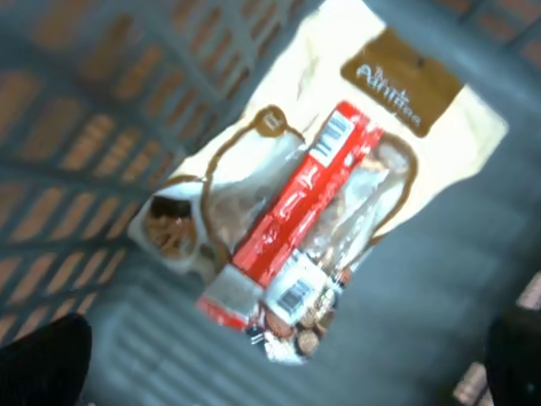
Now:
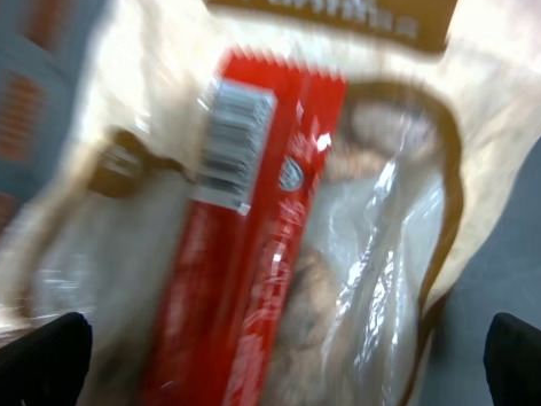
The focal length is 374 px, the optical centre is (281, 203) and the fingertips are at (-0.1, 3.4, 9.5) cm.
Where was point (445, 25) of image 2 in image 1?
[430, 126]
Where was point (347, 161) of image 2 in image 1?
[370, 162]
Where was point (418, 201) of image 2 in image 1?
[391, 189]
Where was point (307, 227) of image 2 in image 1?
[346, 182]
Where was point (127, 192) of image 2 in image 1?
[269, 135]
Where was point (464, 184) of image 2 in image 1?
[411, 191]
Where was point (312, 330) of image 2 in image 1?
[332, 221]
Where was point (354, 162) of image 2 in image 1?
[373, 164]
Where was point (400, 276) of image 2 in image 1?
[371, 216]
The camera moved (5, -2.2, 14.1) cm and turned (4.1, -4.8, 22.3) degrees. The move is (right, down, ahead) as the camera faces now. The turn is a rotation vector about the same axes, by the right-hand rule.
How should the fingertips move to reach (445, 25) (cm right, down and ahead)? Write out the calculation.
In image 1: (430, 126)
Lens distortion: small
Corrected for the turn = (430, 126) rotated by (-4.1, 4.8, -22.3) degrees = (427, 93)
Disparity in y = 93 - 25 = 68 px
Pixels from centre = 93 - 203 = -110 px
Depth = (focal length × move down - pixels from centre × move ahead) / disparity = (374 × (-2.2) - (-110) × 14.1) / 68 = (-822.8 - (-1551)) / 68 = 728.2 / 68 = 10.7 cm
Right of the camera = (x - centre x) × depth / focal length = (445 - 281) × 10.7 / 374 = 4.7 cm
Down from the camera = (y - centre y) × depth / focal length = (25 - 203) × 10.7 / 374 = -5.1 cm
Offset = (right, down, depth) - fingertips = (4.7, -5.1, 10.7) - (-0.1, 3.4, 9.5) = (4.8, -8.5, 1.2) cm
Between the fingers? no
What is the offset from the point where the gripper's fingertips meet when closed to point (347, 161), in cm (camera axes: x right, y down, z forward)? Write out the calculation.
In image 1: (370, 162)
Lens distortion: small
Corrected for the turn = (370, 162) rotated by (-4.1, 4.8, -22.3) degrees = (385, 151)
Disparity in x = 385 - 347 = 38 px
Pixels from centre = 385 - 281 = 104 px
Depth = (focal length × move right - pixels from centre × move ahead) / disparity = (374 × 5 - 104 × 14.1) / 38 = (1870 - 1466.4) / 38 = 403.6 / 38 = 10.6 cm
Right of the camera = (x - centre x) × depth / focal length = (347 - 281) × 10.6 / 374 = 1.9 cm
Down from the camera = (y - centre y) × depth / focal length = (161 - 203) × 10.6 / 374 = -1.2 cm
Offset = (right, down, depth) - fingertips = (1.9, -1.2, 10.6) - (-0.1, 3.4, 9.5) = (2.0, -4.6, 1.1) cm
Between the fingers? no
